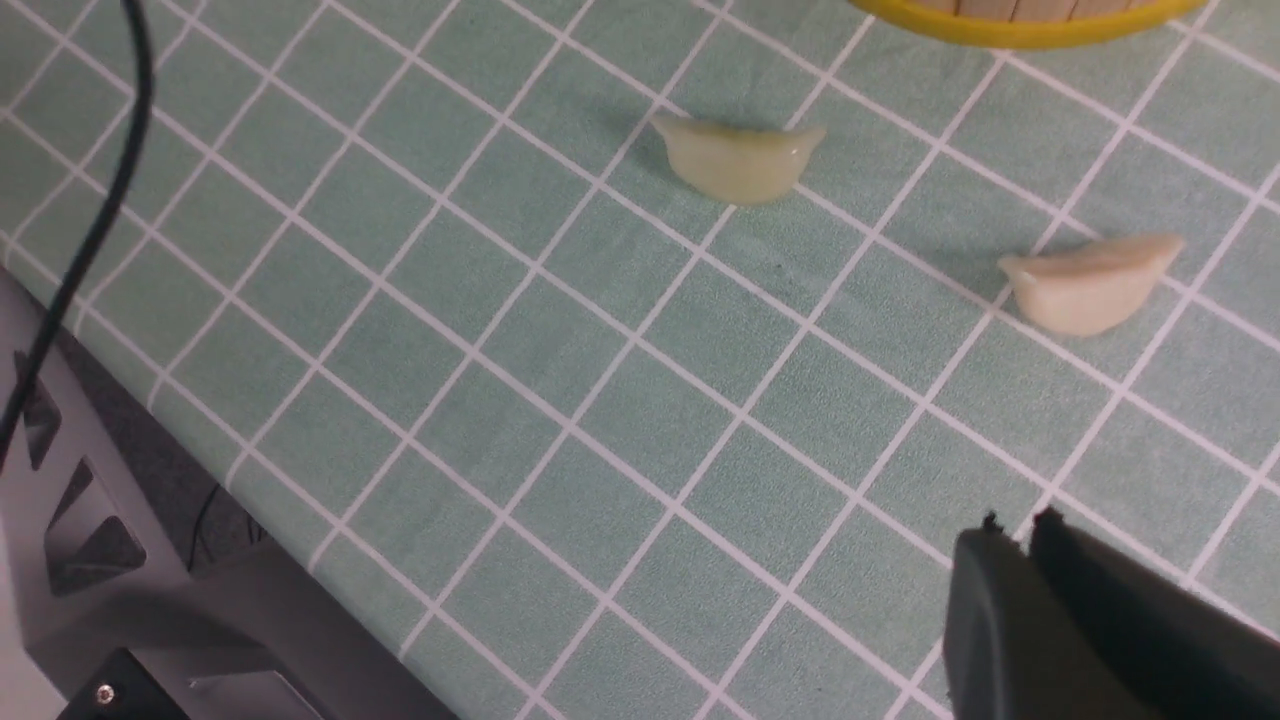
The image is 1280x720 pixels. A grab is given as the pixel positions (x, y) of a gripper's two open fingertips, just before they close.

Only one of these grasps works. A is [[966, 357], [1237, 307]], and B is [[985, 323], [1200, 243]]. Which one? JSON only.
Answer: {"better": "B", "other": "slips"}

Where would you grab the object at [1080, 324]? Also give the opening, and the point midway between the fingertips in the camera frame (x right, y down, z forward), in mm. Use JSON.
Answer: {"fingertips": [[955, 309], [1222, 256]], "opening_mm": 85, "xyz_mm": [142, -31, 303]}

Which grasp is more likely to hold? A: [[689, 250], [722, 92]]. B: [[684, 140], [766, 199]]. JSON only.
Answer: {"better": "A", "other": "too_narrow"}

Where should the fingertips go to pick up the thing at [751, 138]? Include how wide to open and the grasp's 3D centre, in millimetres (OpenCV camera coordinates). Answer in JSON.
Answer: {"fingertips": [[729, 235], [745, 113]], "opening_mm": 47, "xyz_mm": [29, -75, 333]}

